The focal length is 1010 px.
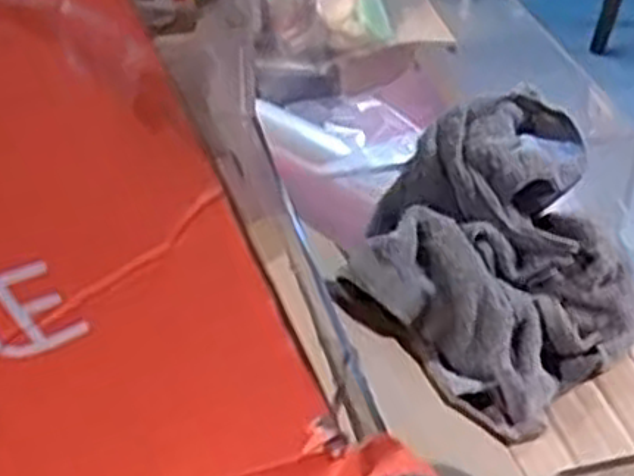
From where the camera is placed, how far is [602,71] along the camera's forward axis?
2769mm

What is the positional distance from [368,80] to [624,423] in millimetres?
459

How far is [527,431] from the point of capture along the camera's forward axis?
1.804ft

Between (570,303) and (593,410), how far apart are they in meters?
0.062

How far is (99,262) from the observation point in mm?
191

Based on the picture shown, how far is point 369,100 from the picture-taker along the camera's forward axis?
929 millimetres

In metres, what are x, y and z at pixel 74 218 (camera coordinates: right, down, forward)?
(-0.044, -0.004, 0.183)

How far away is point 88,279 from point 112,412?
37 millimetres

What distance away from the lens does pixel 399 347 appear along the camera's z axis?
0.538m

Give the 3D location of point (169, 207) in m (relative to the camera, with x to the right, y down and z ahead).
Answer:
(-0.026, -0.005, 0.184)

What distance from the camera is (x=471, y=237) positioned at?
1.870ft

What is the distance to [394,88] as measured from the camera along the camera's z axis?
93.6 cm

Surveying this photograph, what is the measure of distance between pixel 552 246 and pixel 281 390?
396mm

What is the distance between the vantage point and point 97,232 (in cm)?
18.7

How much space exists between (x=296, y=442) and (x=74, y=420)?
0.160 feet

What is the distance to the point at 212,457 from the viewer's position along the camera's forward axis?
0.228m

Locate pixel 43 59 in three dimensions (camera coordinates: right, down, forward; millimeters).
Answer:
(-42, -27, 157)
